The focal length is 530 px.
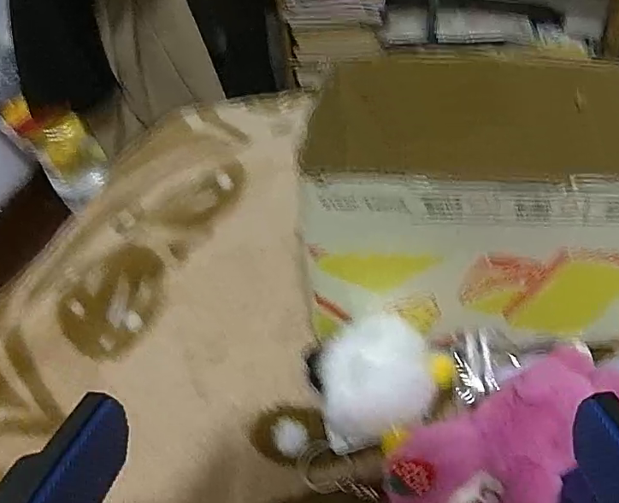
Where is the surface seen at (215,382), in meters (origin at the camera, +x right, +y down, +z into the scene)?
(-0.053, 0.072, 0.285)

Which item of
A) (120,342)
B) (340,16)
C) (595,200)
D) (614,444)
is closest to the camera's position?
(614,444)

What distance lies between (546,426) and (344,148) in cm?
23.1

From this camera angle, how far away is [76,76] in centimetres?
89.3

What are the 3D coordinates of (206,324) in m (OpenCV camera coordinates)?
(-0.063, 0.045, 0.318)

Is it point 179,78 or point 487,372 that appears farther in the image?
point 179,78

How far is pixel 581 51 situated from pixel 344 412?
1008 mm

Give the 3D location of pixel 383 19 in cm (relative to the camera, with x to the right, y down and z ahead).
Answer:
(14.3, -46.6, 97.9)

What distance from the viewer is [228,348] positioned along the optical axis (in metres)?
0.300

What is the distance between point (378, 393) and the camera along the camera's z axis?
220 millimetres

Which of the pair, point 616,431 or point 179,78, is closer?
point 616,431

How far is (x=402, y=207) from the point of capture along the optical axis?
21.3 centimetres

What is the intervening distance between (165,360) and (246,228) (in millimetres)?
117

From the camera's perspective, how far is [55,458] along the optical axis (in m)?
0.081

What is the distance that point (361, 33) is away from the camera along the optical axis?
3.208ft

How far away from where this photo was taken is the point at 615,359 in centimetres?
22.2

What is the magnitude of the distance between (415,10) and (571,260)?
2.964 feet

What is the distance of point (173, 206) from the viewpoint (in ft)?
1.343

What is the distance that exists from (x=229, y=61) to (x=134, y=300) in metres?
0.924

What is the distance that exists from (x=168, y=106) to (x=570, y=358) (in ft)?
3.372

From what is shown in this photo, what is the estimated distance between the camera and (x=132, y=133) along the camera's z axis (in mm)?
1072

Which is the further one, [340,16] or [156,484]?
[340,16]

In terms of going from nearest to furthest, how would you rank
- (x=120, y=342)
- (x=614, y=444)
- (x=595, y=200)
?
(x=614, y=444) → (x=595, y=200) → (x=120, y=342)
